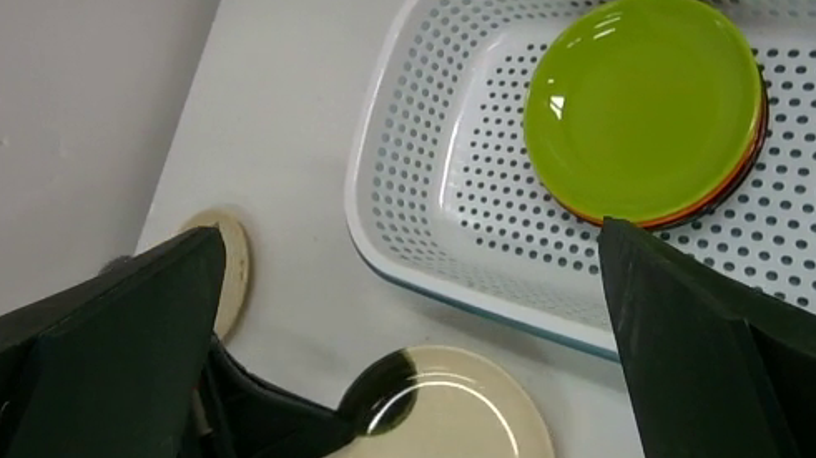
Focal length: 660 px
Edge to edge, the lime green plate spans 0.15 metres.
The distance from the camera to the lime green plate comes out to 0.42 metres.
